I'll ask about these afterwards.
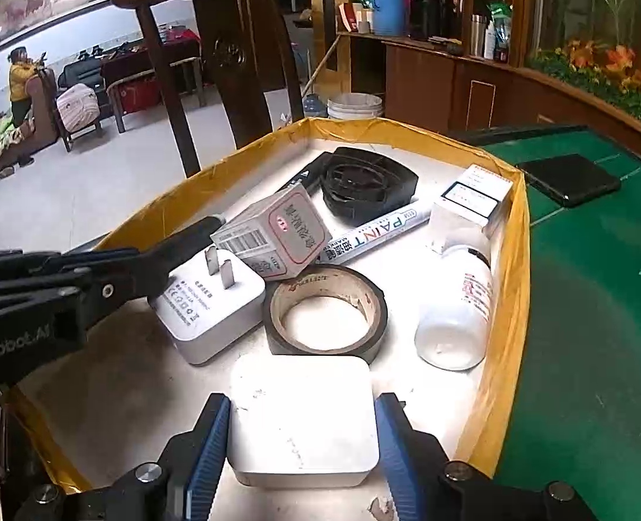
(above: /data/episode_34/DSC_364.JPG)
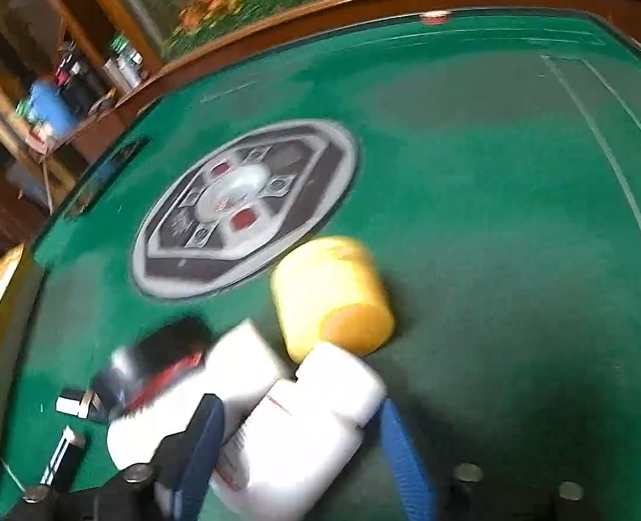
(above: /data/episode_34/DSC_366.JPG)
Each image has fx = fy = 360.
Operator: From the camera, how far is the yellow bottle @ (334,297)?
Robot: 121 millimeters or so.
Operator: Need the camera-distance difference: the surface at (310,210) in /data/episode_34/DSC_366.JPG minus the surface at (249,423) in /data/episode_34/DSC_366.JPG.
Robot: 110 millimeters behind.
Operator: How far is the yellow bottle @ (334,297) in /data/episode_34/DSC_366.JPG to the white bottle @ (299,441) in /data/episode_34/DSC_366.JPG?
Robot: About 48 millimeters, straight-line.
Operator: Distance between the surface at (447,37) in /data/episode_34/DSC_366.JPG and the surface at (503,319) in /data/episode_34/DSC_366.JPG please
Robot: The distance is about 378 millimeters.
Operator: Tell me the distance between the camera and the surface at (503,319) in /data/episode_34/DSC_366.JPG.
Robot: Estimated at 130 millimeters.
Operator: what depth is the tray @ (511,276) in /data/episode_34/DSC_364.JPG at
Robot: Its depth is about 162 millimeters.
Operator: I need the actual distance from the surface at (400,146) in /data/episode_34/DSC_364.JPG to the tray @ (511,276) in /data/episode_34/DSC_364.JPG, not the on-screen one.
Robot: Roughly 149 millimeters in a straight line.
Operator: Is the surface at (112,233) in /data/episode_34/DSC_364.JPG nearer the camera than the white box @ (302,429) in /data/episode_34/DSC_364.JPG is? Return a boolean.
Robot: False
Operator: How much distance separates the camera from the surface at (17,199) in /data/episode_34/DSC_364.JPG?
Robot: About 2176 millimeters from the camera.
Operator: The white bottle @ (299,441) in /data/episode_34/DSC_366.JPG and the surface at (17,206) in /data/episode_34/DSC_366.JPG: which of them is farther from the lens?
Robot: The surface at (17,206) in /data/episode_34/DSC_366.JPG is further.
